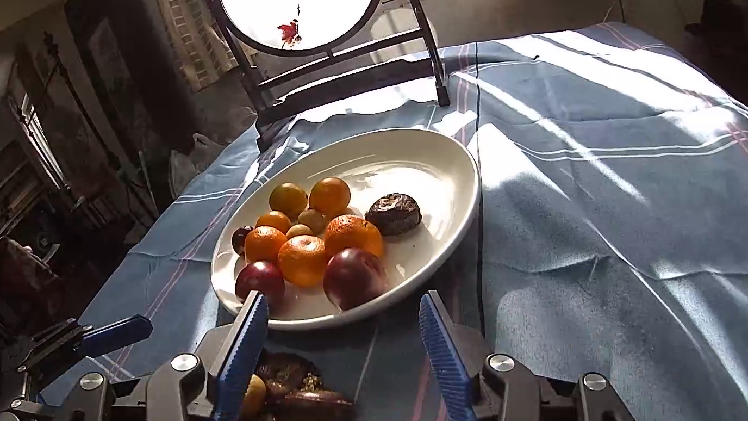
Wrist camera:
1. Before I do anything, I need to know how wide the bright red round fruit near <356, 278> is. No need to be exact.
4 cm.
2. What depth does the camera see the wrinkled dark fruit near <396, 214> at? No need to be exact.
25 cm.
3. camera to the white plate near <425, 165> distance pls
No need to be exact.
33 cm.
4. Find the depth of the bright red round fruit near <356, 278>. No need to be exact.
20 cm.
